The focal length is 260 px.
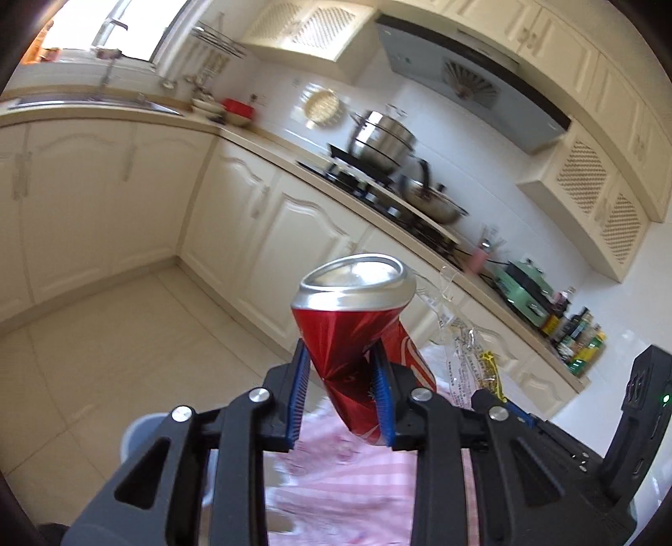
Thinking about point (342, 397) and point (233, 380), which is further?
point (233, 380)

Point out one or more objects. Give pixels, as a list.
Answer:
- bin (134,437)

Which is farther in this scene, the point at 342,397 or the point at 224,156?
the point at 224,156

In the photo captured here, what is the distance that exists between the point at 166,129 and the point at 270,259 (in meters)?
0.69

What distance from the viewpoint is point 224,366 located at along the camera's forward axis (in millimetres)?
971

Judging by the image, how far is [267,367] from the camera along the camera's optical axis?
109.3cm

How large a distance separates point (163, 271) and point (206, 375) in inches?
26.24

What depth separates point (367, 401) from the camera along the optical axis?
0.332ft

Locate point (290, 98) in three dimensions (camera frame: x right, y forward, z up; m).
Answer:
(-0.312, 1.351, 1.188)

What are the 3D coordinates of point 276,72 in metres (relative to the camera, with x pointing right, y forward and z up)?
(-0.426, 1.311, 1.436)

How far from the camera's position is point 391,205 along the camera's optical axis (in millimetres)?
954

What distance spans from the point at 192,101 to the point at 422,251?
1.52 metres

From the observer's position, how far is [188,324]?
102.6cm

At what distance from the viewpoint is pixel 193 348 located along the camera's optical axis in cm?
94.2

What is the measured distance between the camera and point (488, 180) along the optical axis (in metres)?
1.14

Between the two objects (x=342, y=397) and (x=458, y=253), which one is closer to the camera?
(x=342, y=397)

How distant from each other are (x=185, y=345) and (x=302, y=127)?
1366 millimetres

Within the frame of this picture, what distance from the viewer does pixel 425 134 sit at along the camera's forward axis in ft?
3.89
